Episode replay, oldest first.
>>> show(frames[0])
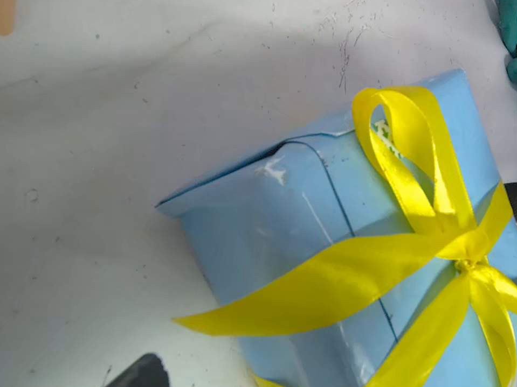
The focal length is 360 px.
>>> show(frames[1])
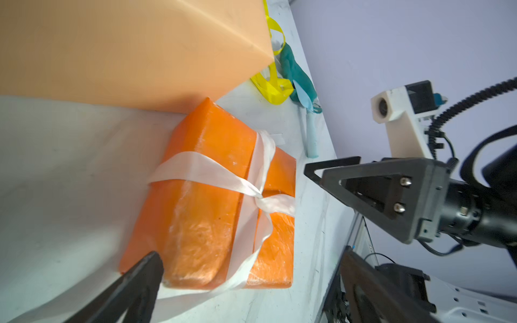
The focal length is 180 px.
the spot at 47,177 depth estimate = 13.0 centimetres
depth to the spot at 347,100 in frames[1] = 61.1 centimetres
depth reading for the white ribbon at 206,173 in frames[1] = 13.4 centimetres
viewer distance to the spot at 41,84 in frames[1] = 11.9 centimetres
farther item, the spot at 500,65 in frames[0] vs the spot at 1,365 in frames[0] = the spot at 500,65 in frames[0]
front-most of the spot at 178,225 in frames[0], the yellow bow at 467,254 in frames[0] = the yellow bow at 467,254 in frames[0]
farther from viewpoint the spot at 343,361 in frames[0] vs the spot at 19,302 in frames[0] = the spot at 19,302 in frames[0]
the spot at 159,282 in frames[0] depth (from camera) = 16.3 centimetres
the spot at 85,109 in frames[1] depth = 15.4 centimetres
